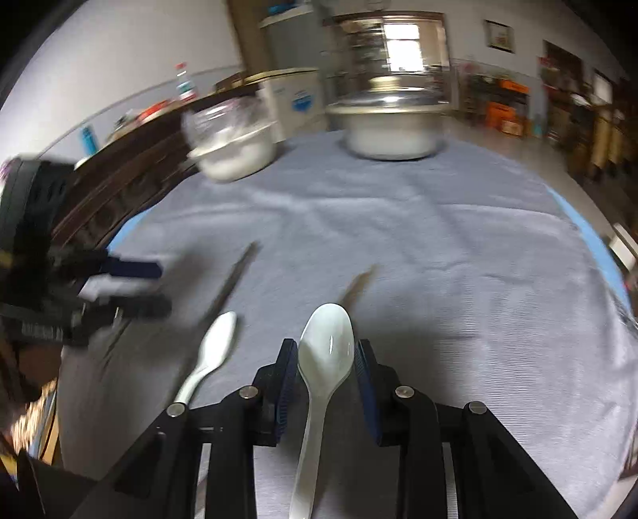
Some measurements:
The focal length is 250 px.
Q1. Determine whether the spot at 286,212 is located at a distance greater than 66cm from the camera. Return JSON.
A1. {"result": false}

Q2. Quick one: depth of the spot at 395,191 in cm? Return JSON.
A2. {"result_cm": 28.3}

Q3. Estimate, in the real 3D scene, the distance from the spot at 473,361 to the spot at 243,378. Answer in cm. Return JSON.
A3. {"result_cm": 15.6}

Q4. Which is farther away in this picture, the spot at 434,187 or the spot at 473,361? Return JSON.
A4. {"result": "spot at 434,187"}

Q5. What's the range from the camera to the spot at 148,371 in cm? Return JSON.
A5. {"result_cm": 16.9}

